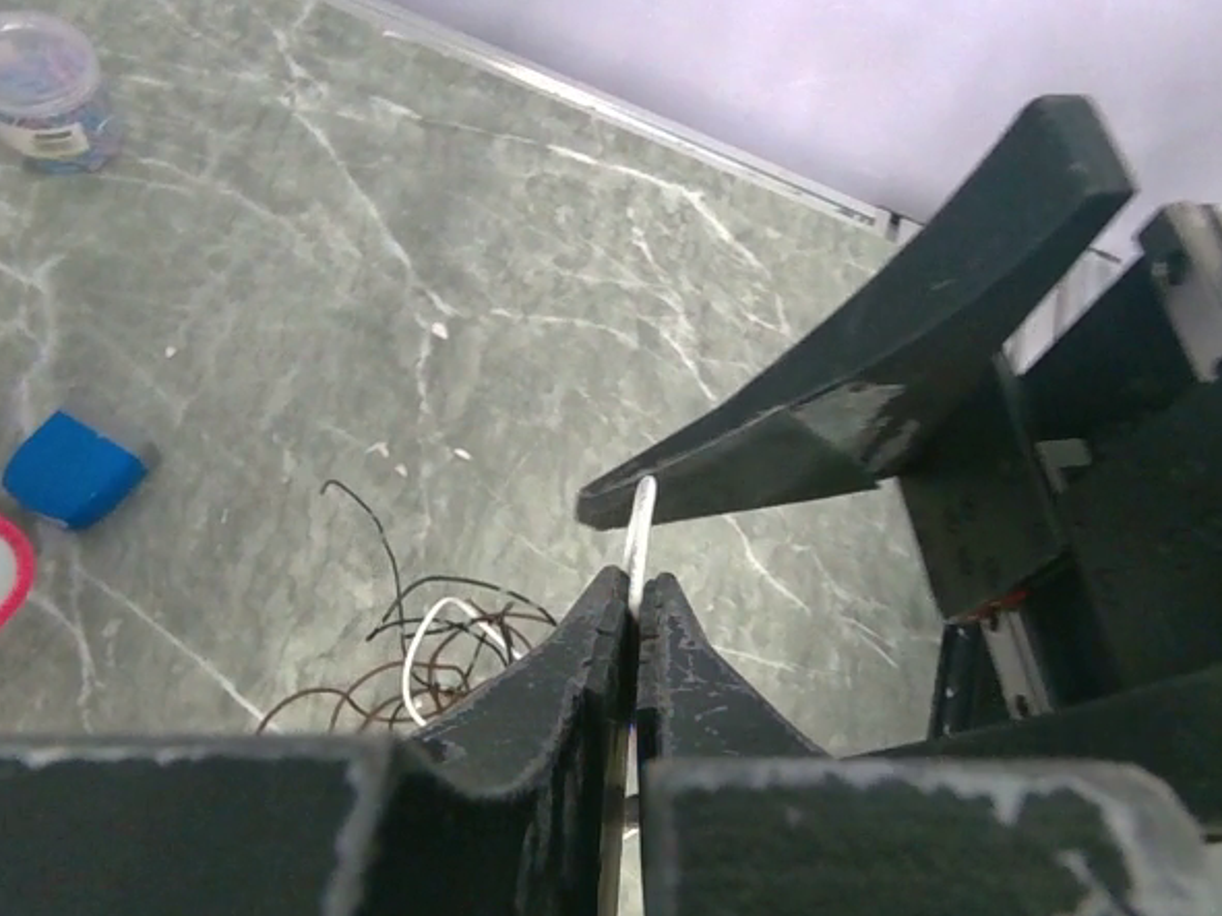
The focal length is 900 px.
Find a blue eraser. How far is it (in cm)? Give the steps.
Location: (73, 474)
Endpoints: (53, 518), (96, 429)
Span in pixels = √((96 − 53)² + (518 − 429)²) = 99 px
Actual span ≈ 4.3 cm
Depth = focal length × actual span ÷ span in pixels = 900 × 4.3 ÷ 99 = 39.1 cm
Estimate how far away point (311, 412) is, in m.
0.453
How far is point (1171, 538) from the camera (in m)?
0.133
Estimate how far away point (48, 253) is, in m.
0.451
